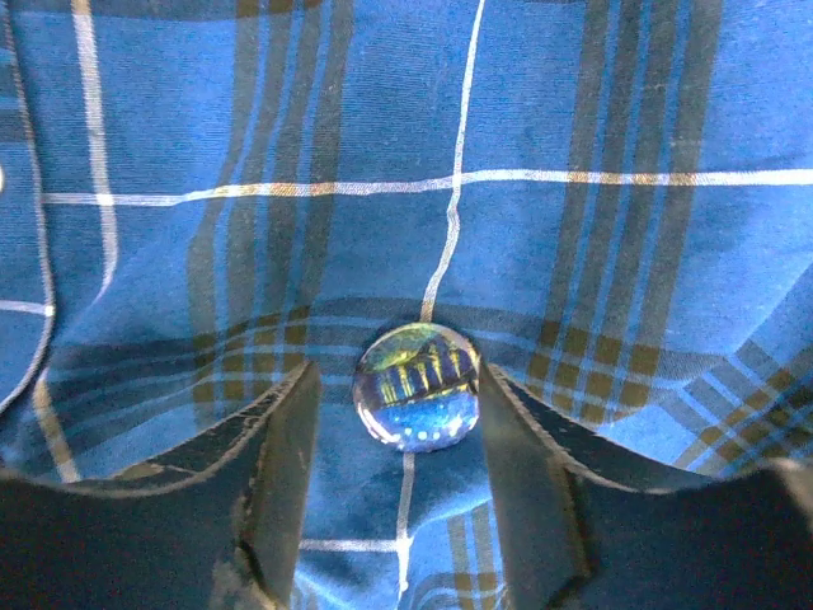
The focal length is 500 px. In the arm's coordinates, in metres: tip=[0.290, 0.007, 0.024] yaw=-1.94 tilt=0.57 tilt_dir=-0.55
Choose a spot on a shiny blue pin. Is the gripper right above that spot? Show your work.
Shiny blue pin: at (416, 375)
Where the gripper would land: (397, 372)
Error right in the picture ≈ 0.006 m
Error up in the picture ≈ -0.001 m
Picture right, in the arm's axes = (cos(yaw), sin(yaw)) = (cos(-1.94), sin(-1.94)) = (-0.361, -0.933)
Picture up, in the arm's axes = (-sin(yaw), cos(yaw)) = (0.933, -0.361)
Move = error right × picture right + error up × picture up = 0.006 × (-0.361, -0.933) + (-0.001) × (0.933, -0.361) = (-0.003, -0.005) m
New position = tip + move = (0.290, 0.007) + (-0.003, -0.005) = (0.287, 0.002) m
Length of the move = √((-0.003)² + (-0.005)²) = 0.006 m
Lined up (within 0.02 m)? 0.006 < 0.02, so yes
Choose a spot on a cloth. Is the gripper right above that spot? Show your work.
Cloth: at (249, 184)
Where the gripper would land: (397, 372)
Error right in the picture ≈ -0.038 m
Error up in the picture ≈ 0.056 m
Picture right, in the arm's axes = (cos(yaw), sin(yaw)) = (cos(-1.94), sin(-1.94)) = (-0.361, -0.933)
Picture up, in the arm's axes = (-sin(yaw), cos(yaw)) = (0.933, -0.361)
Move = error right × picture right + error up × picture up = -0.038 × (-0.361, -0.933) + 0.056 × (0.933, -0.361) = (0.066, 0.015) m
New position = tip + move = (0.290, 0.007) + (0.066, 0.015) = (0.356, 0.022) m
Length of the move = √(0.066² + 0.015²) = 0.068 m
Lined up (within 0.02 m)? 0.068 ≥ 0.02, so no
